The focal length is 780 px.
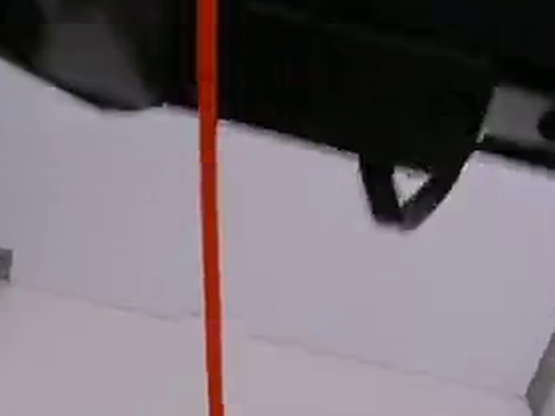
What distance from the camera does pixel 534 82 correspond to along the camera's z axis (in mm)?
136

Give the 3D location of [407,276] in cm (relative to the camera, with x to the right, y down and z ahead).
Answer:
(14.0, 7.5, 86.2)

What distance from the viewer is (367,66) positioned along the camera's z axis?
12.8cm

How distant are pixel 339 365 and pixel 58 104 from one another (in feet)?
1.383

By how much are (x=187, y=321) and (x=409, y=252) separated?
25.9 centimetres

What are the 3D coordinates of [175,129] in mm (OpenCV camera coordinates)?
(-106, -80, 799)

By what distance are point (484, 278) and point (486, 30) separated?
76.5cm

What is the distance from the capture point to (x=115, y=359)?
778mm

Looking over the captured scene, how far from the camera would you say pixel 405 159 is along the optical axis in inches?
5.20

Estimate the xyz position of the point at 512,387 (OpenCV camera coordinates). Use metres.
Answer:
(0.269, 0.207, 0.914)

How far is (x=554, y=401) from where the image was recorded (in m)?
0.898

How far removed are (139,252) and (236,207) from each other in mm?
120

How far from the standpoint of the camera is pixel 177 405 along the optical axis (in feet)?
2.424

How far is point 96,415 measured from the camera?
69.5 cm

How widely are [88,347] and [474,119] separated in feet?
2.330

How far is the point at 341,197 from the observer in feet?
2.710

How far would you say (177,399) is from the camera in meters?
0.748

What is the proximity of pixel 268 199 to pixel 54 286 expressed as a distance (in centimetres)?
26.3
